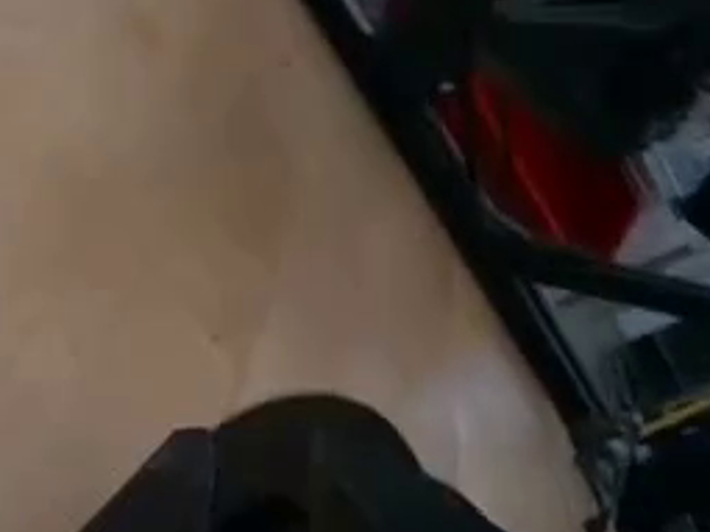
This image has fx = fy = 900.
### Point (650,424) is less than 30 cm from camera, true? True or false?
false

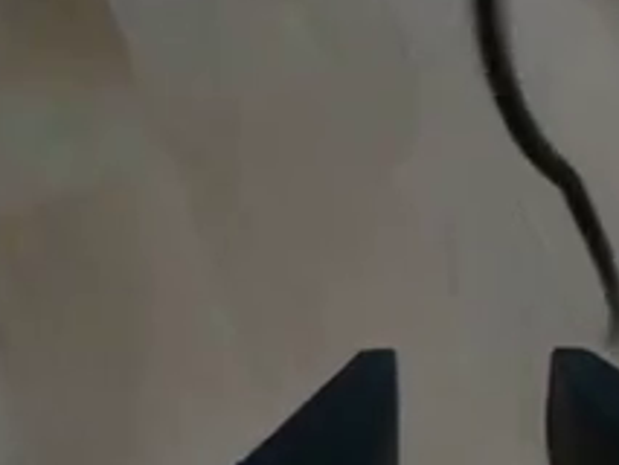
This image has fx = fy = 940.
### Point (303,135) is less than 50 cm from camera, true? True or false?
true

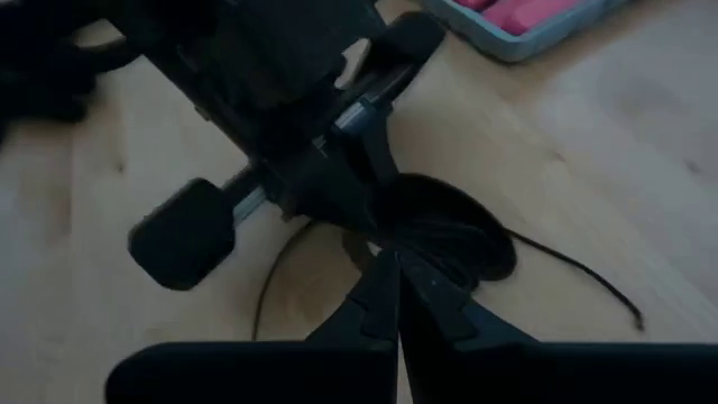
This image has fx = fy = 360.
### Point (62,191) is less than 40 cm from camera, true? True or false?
true

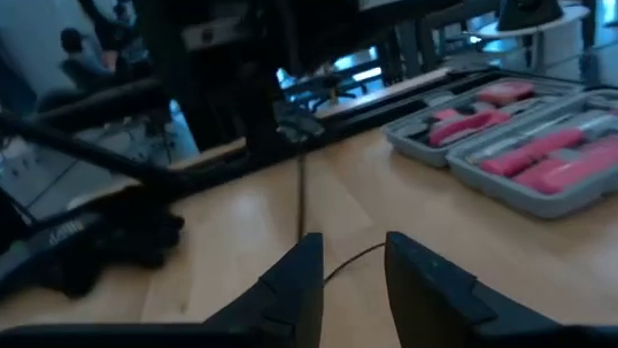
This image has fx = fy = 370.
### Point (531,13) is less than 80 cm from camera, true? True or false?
false

